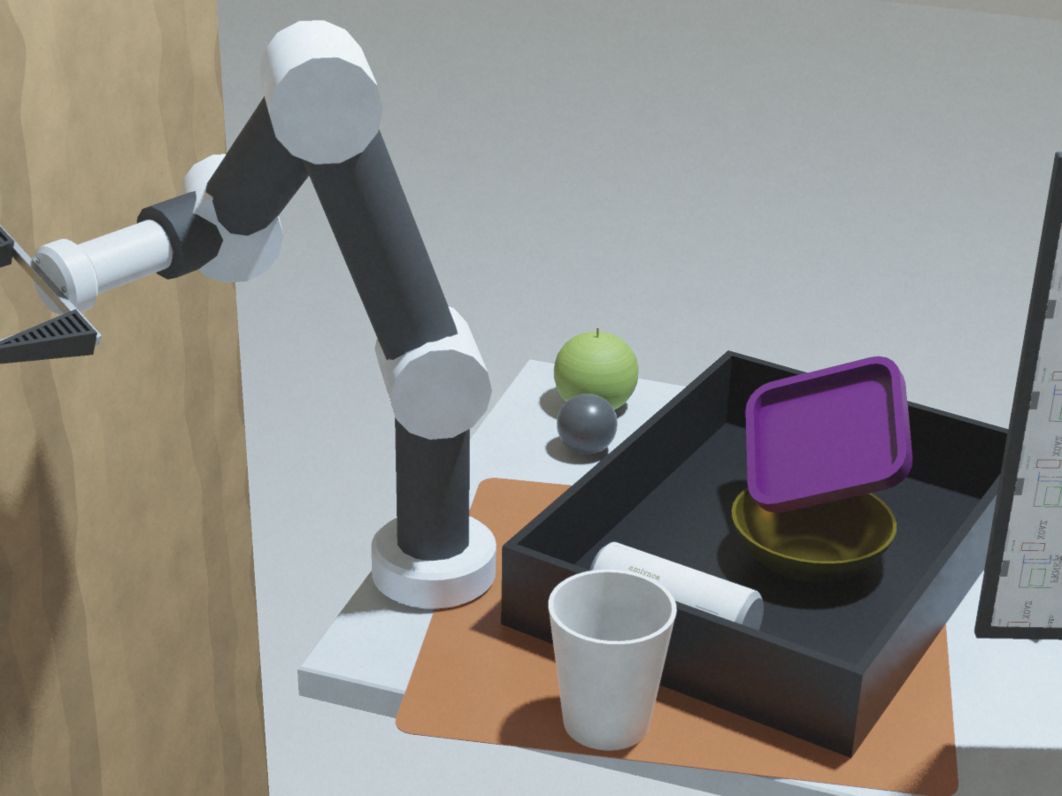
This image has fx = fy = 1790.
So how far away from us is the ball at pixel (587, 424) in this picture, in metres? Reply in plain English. The camera is 1.63 m from the ball at pixel (587, 424).
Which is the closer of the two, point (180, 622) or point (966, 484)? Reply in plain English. Point (966, 484), I think.
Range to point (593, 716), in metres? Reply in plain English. Somewhere near 1.28 m.
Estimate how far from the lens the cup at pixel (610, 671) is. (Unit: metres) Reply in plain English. Around 1.25 m.
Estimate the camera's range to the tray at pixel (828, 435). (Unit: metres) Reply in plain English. The tray at pixel (828, 435) sits about 1.52 m away.
